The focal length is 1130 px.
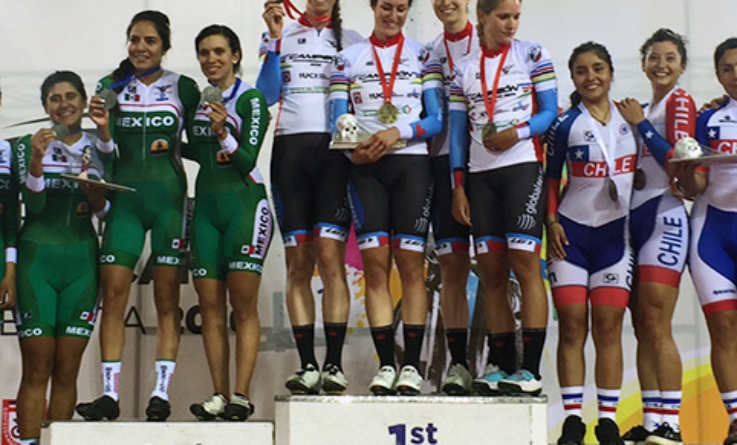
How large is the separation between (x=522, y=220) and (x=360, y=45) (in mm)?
1043

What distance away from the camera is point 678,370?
186 inches

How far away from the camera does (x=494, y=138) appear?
4605 mm

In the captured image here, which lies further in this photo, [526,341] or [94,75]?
[94,75]

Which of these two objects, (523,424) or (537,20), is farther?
(537,20)

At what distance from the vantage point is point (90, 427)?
460cm

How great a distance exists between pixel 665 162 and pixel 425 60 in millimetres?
1123

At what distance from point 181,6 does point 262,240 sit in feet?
6.25

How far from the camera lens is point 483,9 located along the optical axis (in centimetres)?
479

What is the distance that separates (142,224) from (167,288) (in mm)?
310

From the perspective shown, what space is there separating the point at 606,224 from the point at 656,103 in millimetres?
712

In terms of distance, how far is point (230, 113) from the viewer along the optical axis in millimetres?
4986

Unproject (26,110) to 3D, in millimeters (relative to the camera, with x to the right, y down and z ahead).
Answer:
(-1881, -615, 6237)

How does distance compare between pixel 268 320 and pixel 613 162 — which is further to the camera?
pixel 268 320

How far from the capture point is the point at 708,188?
16.2 ft

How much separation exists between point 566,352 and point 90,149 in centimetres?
232

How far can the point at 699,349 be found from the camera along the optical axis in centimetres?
585

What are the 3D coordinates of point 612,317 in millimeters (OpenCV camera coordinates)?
(1020, 396, 4708)

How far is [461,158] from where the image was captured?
4732 mm

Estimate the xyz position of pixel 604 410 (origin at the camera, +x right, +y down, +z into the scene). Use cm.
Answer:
(99, 78, 470)

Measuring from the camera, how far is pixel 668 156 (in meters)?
4.84
